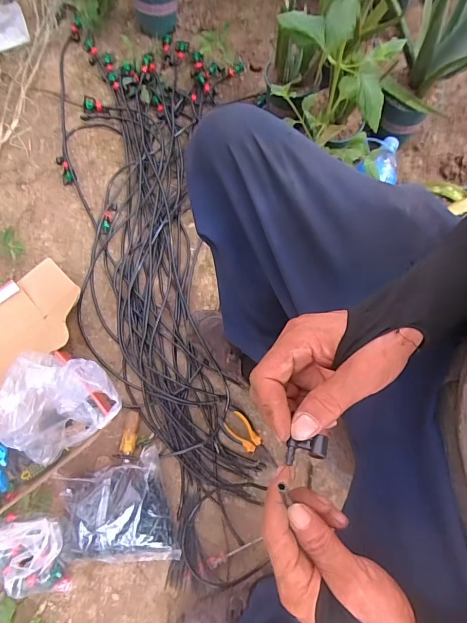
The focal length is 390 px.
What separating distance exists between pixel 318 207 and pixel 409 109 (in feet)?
1.926

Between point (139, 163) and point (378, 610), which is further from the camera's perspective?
point (139, 163)

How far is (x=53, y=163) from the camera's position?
3.027 ft

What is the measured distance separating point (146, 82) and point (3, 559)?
1.052m

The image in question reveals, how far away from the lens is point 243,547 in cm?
69.3

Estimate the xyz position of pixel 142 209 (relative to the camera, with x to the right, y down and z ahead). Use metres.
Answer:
(-0.206, -0.226, 0.894)

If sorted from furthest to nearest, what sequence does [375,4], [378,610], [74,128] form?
[74,128] > [375,4] > [378,610]

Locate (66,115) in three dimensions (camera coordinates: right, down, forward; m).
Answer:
(-0.403, -0.467, 0.974)

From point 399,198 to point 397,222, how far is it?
2.5 centimetres

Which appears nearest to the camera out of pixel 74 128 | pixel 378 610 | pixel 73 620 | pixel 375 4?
pixel 378 610

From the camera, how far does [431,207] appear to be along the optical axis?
1.262ft

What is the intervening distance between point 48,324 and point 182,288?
28.4 centimetres

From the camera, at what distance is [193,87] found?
0.964m

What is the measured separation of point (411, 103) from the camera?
2.685 feet

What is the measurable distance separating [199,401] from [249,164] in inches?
19.01

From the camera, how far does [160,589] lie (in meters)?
0.663

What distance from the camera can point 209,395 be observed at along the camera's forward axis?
0.759 m

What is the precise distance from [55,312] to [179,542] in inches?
20.08

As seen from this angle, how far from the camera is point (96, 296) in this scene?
2.715 ft

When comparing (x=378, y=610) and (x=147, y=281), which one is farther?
(x=147, y=281)

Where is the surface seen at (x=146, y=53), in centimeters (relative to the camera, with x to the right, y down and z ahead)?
(-20.8, -61.2, 98.2)

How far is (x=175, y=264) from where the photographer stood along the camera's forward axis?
854 millimetres

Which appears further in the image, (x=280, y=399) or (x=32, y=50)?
(x=32, y=50)
